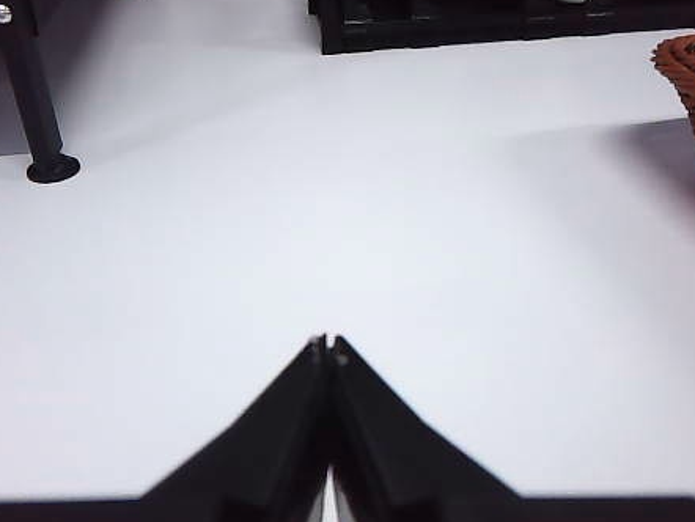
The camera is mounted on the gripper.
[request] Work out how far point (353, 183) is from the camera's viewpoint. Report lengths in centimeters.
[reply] 39.0
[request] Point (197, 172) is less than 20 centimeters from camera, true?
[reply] No.
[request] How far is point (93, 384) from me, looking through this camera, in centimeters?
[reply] 27.2
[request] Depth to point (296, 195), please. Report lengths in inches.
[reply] 15.0
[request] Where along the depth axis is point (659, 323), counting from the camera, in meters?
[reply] 0.298
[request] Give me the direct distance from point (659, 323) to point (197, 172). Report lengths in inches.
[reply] 9.8
